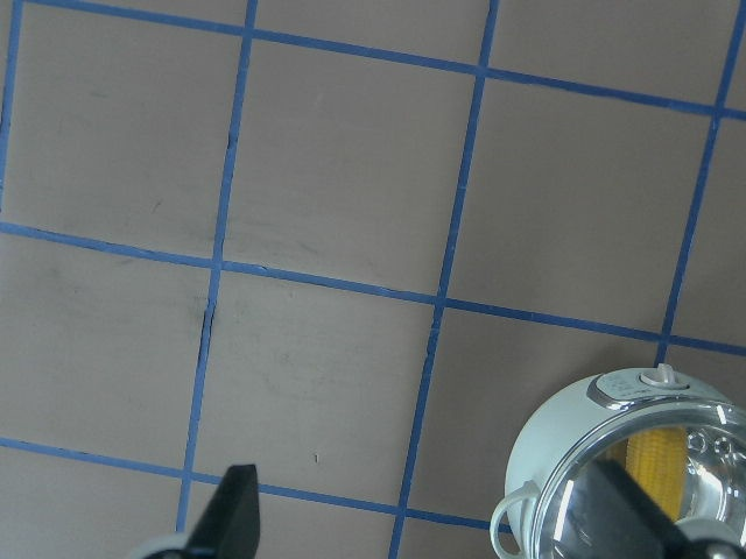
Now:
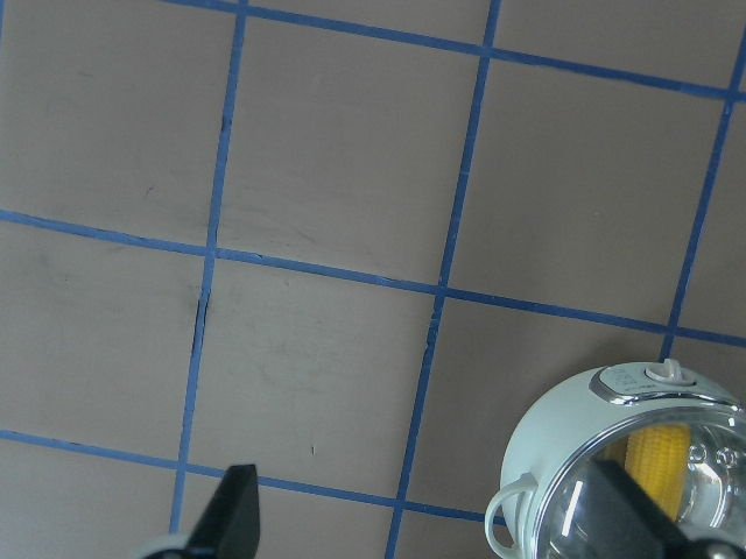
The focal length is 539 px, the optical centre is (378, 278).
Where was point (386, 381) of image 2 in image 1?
[387, 390]
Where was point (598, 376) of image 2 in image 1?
[595, 383]
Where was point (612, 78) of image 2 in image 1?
[603, 95]
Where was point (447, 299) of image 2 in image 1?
[446, 310]
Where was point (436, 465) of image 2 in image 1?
[437, 472]
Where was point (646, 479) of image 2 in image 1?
[646, 481]
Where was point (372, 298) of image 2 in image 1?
[373, 308]
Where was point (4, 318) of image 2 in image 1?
[15, 330]
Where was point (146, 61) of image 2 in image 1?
[156, 81]
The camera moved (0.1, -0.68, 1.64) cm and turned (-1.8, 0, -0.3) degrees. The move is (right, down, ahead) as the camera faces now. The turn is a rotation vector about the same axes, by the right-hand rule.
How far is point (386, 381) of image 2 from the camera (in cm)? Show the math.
Same point in image 1: (387, 390)
Lens distortion: small
Corrected for the turn = (387, 390) rotated by (1.8, 0, 0.3) degrees = (386, 372)
Disparity in y = 372 − 381 = -9 px, too small to triangulate
Estimated depth ≈ 56.8 cm
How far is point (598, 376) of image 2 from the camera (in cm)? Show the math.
Same point in image 1: (595, 383)
Lens distortion: small
Corrected for the turn = (595, 383) rotated by (1.8, 0, 0.3) degrees = (593, 367)
Disparity in y = 367 − 376 = -9 px, too small to triangulate
Estimated depth ≈ 50.4 cm
